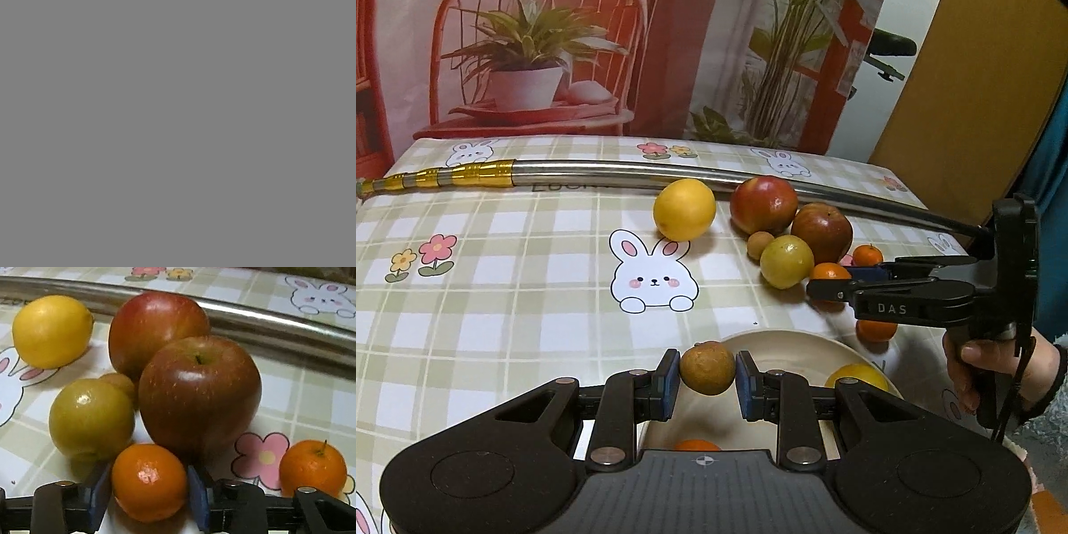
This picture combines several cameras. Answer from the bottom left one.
Do you know how wide the lemon at column 52, row 331 is?

63 millimeters

Find the real distance, not the image one, between the tangerine at column 150, row 481 and the lemon at column 52, row 331.

136 millimeters

Is it the tangerine at column 150, row 481 or the lemon at column 52, row 331 that's closer to the camera?

the tangerine

